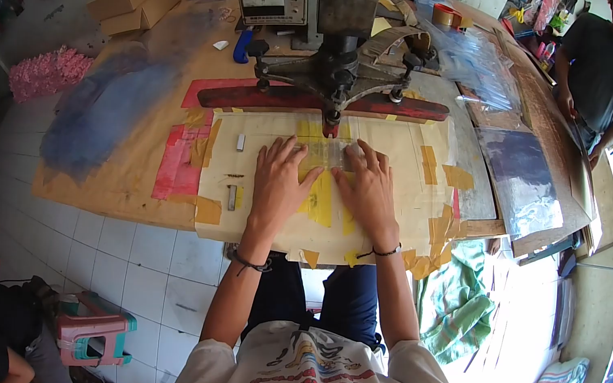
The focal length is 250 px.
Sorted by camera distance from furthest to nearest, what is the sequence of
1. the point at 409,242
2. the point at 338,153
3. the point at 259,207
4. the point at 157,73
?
the point at 157,73 → the point at 338,153 → the point at 409,242 → the point at 259,207

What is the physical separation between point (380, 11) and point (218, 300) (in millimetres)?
968

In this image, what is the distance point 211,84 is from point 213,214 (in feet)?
1.021

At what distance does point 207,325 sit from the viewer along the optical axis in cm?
35.1

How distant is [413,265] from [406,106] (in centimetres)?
29.4

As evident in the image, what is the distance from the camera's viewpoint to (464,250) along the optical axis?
116.3cm

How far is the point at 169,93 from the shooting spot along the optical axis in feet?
1.590

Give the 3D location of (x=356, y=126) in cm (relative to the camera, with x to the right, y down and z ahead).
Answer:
(10.1, -12.7, 47.5)

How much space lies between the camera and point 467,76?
544mm

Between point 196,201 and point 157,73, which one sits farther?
point 157,73

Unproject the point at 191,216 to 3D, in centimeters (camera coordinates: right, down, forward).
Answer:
(-19.6, 4.5, 39.2)

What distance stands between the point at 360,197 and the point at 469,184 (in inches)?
10.71

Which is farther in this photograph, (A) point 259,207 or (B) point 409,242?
(B) point 409,242

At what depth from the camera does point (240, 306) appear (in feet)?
1.174

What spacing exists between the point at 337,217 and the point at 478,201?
1.027ft

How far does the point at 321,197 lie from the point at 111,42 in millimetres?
941

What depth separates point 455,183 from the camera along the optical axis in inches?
17.40

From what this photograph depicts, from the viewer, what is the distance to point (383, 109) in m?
0.426

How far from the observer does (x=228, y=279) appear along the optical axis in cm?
36.4

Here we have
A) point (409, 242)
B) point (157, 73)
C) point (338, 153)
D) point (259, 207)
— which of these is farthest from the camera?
point (157, 73)

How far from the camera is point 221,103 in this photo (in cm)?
42.0

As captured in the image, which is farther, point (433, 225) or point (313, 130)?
point (313, 130)

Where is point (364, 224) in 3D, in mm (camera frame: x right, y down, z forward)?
(91, 51, 377)
